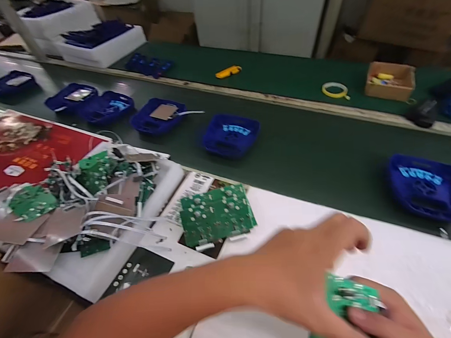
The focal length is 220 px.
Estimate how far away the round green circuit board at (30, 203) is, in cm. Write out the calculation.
Opposite edges: (10, 213), (52, 193)
True size across the view ≈ 10.8 cm
Size in the image = √((52 - 10)² + (213 - 193)²) = 47 px
Distance = focal length · true size / size in the image = 220 · 10.8 / 47 = 50.6 cm
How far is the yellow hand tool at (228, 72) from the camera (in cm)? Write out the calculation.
Opposite edges: (215, 77), (241, 67)
True size across the view ≈ 12.2 cm
Size in the image = √((241 - 215)² + (77 - 67)²) = 28 px
Distance = focal length · true size / size in the image = 220 · 12.2 / 28 = 95.9 cm
